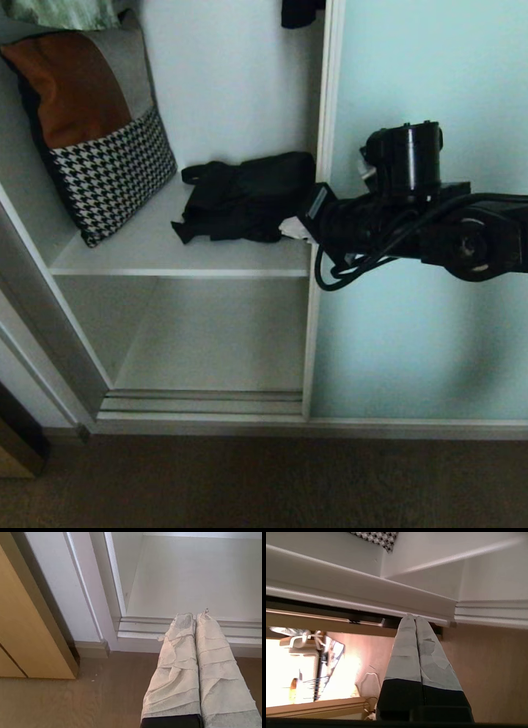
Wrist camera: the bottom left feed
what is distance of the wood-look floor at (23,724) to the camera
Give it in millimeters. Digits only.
842
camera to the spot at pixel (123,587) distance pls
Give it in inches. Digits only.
35.7
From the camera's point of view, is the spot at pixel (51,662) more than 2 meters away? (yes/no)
No
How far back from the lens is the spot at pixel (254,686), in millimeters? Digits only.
819
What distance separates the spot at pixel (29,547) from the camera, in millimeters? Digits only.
647
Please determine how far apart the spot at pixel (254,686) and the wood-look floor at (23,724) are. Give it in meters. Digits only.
0.715
